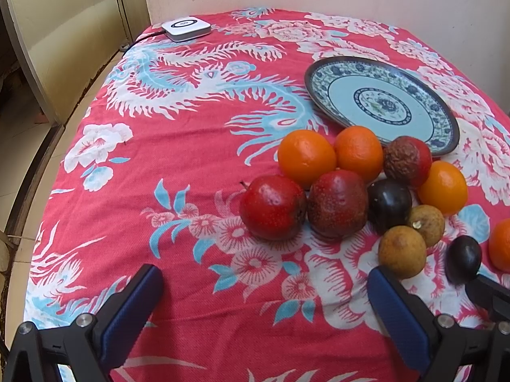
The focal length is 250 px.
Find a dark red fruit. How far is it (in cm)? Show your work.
Location: (273, 204)
Opposite edges: (262, 238), (283, 176)
Span in the image = √((283 - 262)² + (238 - 176)²) = 65 px
Physical span ≈ 2.9 cm
Distance = focal length × physical span / span in the image = 250 × 2.9 / 65 = 11.2 cm
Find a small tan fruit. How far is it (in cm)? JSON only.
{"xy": [403, 248], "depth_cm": 9.8}
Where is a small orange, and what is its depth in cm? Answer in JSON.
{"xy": [358, 148], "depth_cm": 12.3}
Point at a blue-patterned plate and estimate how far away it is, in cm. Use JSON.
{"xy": [376, 95], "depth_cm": 20.0}
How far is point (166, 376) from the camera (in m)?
0.08
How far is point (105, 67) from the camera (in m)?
1.51
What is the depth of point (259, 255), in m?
0.12
